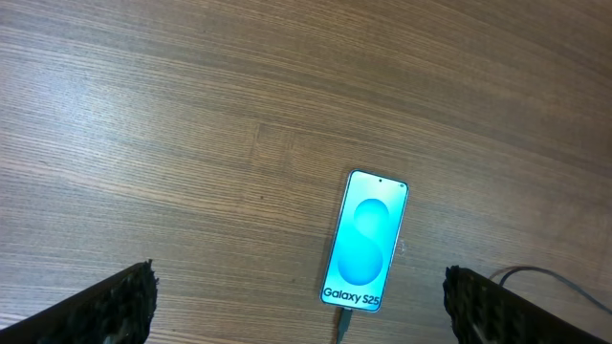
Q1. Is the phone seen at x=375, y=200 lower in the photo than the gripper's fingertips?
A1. no

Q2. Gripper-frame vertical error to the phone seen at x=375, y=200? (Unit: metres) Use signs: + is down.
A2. 0.102

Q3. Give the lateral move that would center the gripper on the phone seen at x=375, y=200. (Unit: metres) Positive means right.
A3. 0.075

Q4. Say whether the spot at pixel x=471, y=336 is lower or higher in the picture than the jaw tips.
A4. lower

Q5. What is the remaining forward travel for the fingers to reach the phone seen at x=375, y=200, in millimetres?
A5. 218

